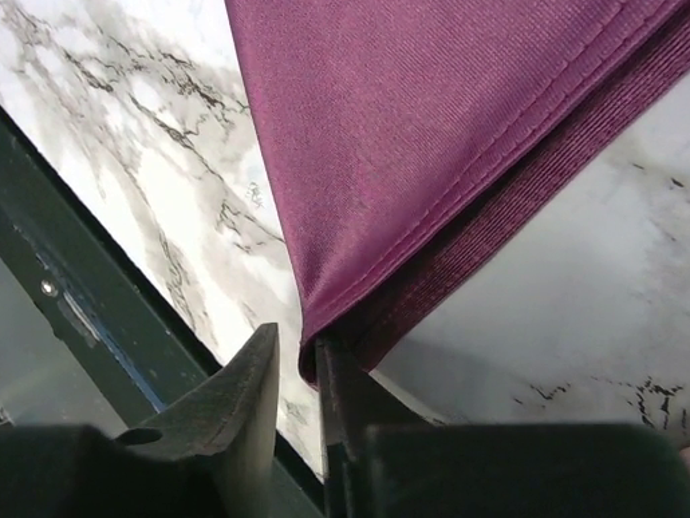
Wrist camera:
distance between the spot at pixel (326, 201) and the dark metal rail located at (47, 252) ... 22.0 centimeters
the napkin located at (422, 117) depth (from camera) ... 10.5 centimeters
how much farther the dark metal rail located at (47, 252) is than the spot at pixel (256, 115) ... 14.7 centimeters
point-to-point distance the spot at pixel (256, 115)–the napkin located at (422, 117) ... 4.9 centimeters
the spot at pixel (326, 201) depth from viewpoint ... 13.1 centimeters
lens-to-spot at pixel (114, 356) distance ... 27.7 centimeters
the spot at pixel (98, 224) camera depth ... 23.7 centimeters
